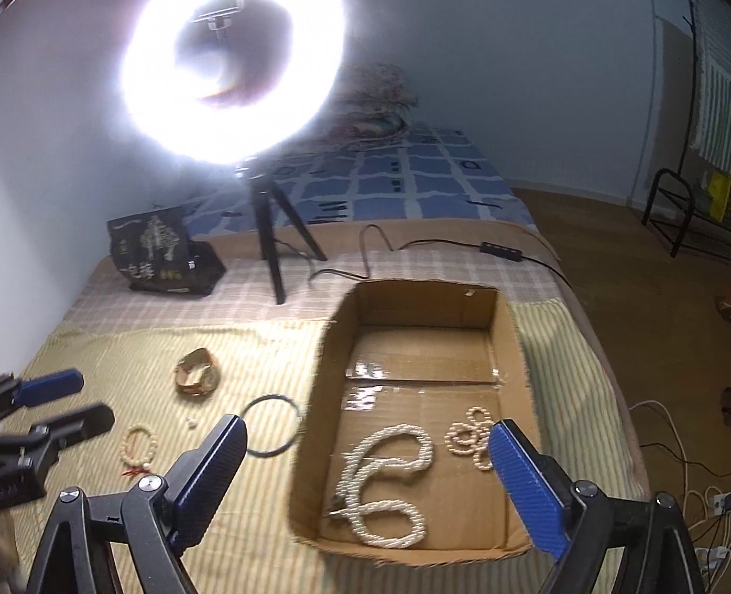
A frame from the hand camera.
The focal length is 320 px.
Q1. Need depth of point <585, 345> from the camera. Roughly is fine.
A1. Approximately 0.32 m.

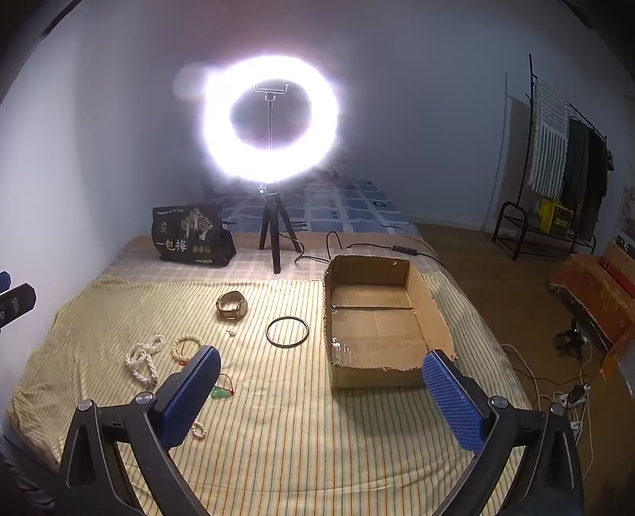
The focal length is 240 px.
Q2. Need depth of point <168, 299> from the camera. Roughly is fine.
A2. Approximately 0.44 m.

